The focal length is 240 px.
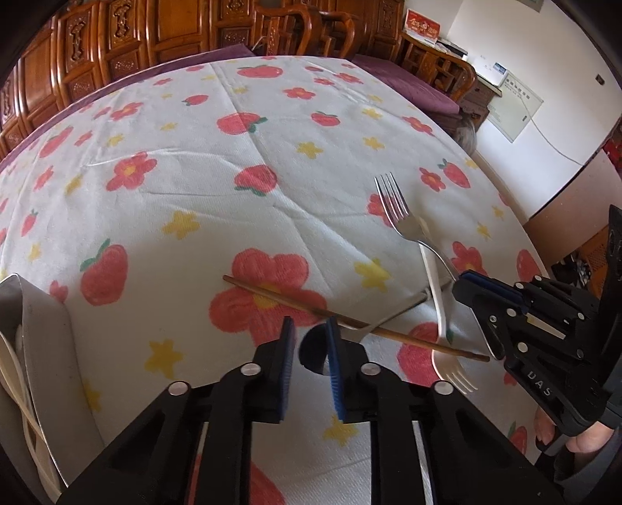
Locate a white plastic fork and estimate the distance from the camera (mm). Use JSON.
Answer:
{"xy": [439, 310], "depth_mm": 157}

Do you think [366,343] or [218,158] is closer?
[366,343]

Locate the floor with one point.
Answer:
(518, 211)

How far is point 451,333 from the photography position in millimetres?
154

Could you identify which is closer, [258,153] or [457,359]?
[457,359]

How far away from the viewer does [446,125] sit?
813 mm

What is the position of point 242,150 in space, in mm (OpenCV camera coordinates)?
(-63, -106, 197)

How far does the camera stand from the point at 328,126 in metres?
0.239

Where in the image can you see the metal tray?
(43, 350)

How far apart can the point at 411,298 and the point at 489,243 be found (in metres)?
0.142

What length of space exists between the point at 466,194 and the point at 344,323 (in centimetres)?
23.2

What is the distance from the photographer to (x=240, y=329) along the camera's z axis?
13.1 centimetres

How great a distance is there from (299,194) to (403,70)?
46.70 inches

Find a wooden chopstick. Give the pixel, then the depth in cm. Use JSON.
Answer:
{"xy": [311, 308], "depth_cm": 14.5}

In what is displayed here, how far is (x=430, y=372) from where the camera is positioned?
0.455ft

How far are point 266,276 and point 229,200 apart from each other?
0.069 metres

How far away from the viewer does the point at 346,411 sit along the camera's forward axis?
0.063 metres

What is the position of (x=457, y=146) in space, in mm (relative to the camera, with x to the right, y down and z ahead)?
(238, -191, 299)

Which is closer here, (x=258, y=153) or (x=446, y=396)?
(x=446, y=396)

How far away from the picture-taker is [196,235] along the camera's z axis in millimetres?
152

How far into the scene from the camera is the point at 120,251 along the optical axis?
0.135 metres
